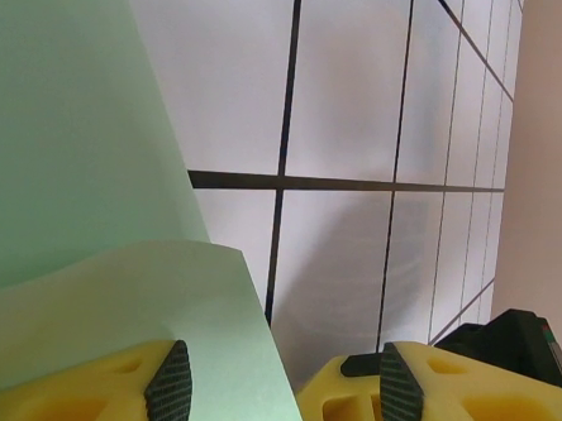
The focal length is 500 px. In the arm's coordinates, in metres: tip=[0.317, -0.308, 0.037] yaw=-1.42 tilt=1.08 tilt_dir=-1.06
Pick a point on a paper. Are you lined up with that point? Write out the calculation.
Paper: at (28, 156)
Where the gripper would land if lowered straight down: (241, 350)
Gap right in the picture ≈ -0.030 m
Gap up in the picture ≈ 0.040 m
Picture right, in the arm's axes = (cos(yaw), sin(yaw)) = (cos(-1.42), sin(-1.42)) = (0.150, -0.989)
Picture up, in the arm's axes = (-sin(yaw), cos(yaw)) = (0.989, 0.150)
Move = gap right × picture right + gap up × picture up = -0.030 × (0.150, -0.989) + 0.040 × (0.989, 0.150) = (0.035, 0.036) m
Goal = tip + move = (0.317, -0.308) + (0.035, 0.036) = (0.352, -0.272) m
Length of the move = √(0.035² + 0.036²) = 0.050 m
Lined up (within 0.02 m)? 0.050 ≥ 0.02, so no
